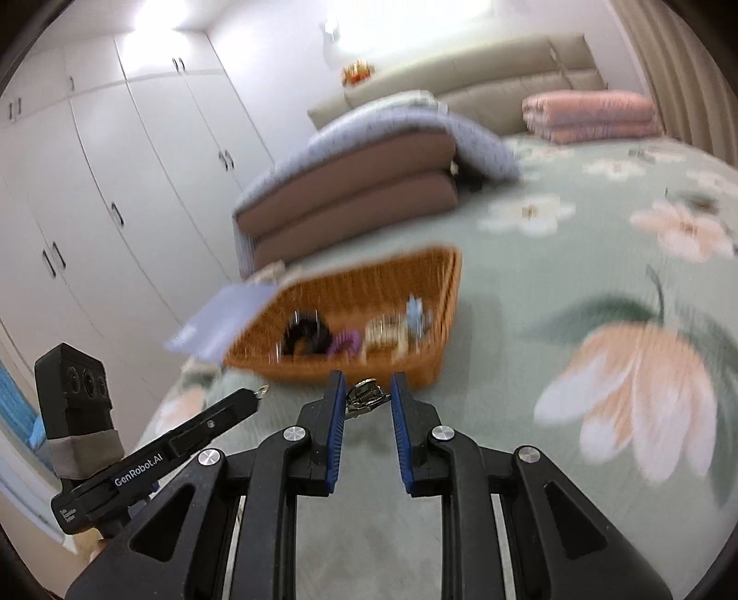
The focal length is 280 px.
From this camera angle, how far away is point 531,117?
97.1 cm

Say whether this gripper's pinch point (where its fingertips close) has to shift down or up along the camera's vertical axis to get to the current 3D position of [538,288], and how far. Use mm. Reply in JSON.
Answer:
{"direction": "up", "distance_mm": 59}

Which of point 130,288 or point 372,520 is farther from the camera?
point 130,288

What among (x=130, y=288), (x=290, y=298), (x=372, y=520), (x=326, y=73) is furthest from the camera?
(x=326, y=73)

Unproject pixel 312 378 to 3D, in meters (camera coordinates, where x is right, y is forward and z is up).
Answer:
(-0.057, 0.285, -0.074)

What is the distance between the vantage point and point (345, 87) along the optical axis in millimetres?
1439

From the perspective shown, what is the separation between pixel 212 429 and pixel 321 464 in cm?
11.5

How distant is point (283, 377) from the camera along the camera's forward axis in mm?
314

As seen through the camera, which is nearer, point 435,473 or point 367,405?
point 435,473

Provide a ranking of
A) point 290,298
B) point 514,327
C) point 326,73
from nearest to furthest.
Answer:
point 514,327 → point 290,298 → point 326,73

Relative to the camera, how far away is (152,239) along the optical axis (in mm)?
1050

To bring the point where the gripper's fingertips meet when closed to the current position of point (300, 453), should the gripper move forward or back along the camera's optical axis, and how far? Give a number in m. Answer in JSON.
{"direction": "back", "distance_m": 0.055}

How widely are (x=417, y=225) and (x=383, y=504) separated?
22.24 inches

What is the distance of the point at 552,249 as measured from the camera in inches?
12.97

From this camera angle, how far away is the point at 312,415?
90 mm

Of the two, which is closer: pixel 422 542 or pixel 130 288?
pixel 422 542

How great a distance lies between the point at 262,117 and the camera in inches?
67.80

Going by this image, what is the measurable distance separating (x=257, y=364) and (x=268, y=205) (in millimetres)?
562

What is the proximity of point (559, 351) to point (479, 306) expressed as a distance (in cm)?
11.6

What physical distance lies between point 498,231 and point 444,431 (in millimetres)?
445

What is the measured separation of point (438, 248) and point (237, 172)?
5.901ft

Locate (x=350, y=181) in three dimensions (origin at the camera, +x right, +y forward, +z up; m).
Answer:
(-0.041, 0.637, 0.304)

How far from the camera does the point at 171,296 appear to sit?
112.3 cm

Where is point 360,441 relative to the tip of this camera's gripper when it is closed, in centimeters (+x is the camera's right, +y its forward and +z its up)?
(-0.7, 10.3, -8.2)

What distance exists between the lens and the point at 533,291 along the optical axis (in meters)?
0.286

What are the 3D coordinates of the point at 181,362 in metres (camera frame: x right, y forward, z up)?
(-0.882, 1.120, -0.257)

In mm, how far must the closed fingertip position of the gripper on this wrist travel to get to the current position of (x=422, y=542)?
125
